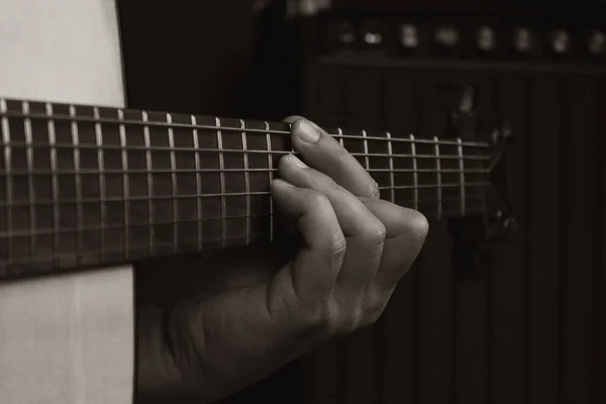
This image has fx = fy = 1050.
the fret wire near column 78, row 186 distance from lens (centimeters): 34.6
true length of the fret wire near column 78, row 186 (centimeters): 5.2
